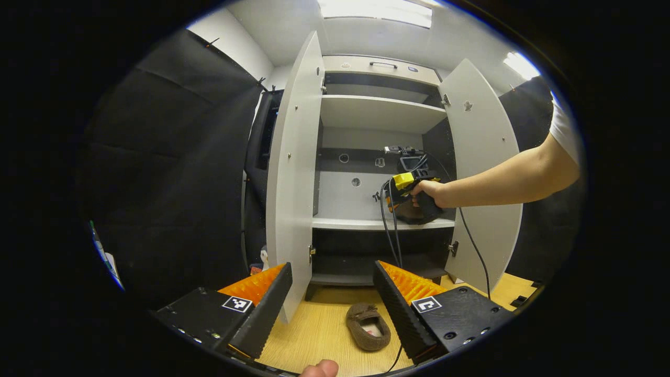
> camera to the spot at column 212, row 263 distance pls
~65 centimeters
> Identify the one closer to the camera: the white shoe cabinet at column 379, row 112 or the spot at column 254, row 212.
the white shoe cabinet at column 379, row 112
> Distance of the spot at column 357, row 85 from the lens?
~58 centimeters
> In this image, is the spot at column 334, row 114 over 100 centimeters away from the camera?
no
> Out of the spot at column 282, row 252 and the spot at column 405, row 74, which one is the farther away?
the spot at column 405, row 74
